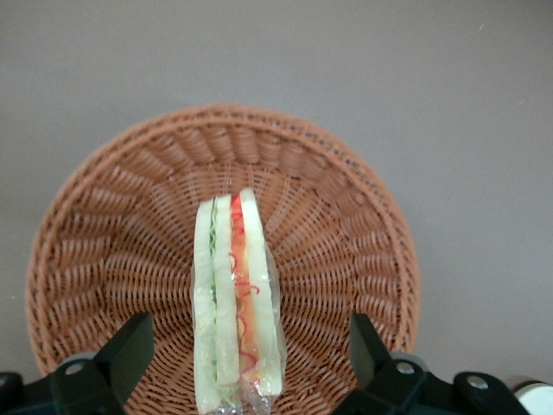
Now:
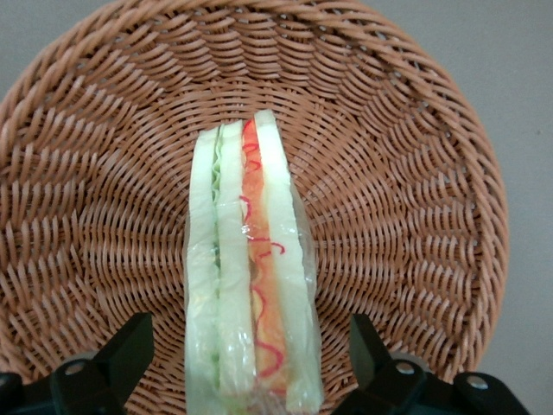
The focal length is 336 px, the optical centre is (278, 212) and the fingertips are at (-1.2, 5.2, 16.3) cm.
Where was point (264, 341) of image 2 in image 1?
[245, 350]
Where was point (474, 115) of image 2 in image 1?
[391, 195]
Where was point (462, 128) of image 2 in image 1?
[382, 205]
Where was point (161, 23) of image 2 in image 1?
[176, 134]
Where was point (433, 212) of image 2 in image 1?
[370, 259]
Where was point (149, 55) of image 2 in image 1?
[166, 151]
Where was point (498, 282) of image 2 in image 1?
[413, 310]
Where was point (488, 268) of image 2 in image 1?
[405, 301]
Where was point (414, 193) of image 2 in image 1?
[357, 244]
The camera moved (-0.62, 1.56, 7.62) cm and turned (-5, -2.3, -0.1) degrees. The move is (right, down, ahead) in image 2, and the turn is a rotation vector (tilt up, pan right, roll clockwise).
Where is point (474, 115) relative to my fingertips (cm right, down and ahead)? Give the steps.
In image 1: (391, 195)
Lens distortion: small
Without the rotation = (391, 195) rotated by (5, 2.3, 0.1) degrees = (407, 165)
Parallax in x = 407 − 474 = -67 px
Pixels from centre = 407 − 278 = 129 px
Depth = (focal length × move right − pixels from centre × move ahead) / parallax = (336 × (-0.62) − 129 × 7.62) / (-67) = (-208.32 − 982.98) / (-67) = -1191.3 / (-67) = 17.8 cm
Right of the camera = (x − centre x) × depth / focal length = (474 − 278) × 17.8 / 336 = 10.4 cm
Down from the camera = (y − centre y) × depth / focal length = (115 − 212) × 17.8 / 336 = -5.1 cm
Offset = (right, down, depth) − fingertips = (10.4, -5.1, 17.8) − (-1.2, 5.2, 16.3) = (11.6, -10.3, 1.5) cm
Between the fingers? no
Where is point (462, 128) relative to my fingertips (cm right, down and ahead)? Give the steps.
In image 1: (382, 205)
Lens distortion: small
Without the rotation = (382, 205) rotated by (5, 2.3, 0.1) degrees = (398, 175)
Parallax in x = 398 − 462 = -64 px
Pixels from centre = 398 − 278 = 120 px
Depth = (focal length × move right − pixels from centre × move ahead) / parallax = (336 × (-0.62) − 120 × 7.62) / (-64) = (-208.32 − 914.4) / (-64) = -1122.72 / (-64) = 17.5 cm
Right of the camera = (x − centre x) × depth / focal length = (462 − 278) × 17.5 / 336 = 9.6 cm
Down from the camera = (y − centre y) × depth / focal length = (128 − 212) × 17.5 / 336 = -4.4 cm
Offset = (right, down, depth) − fingertips = (9.6, -4.4, 17.5) − (-1.2, 5.2, 16.3) = (10.8, -9.6, 1.2) cm
Between the fingers? no
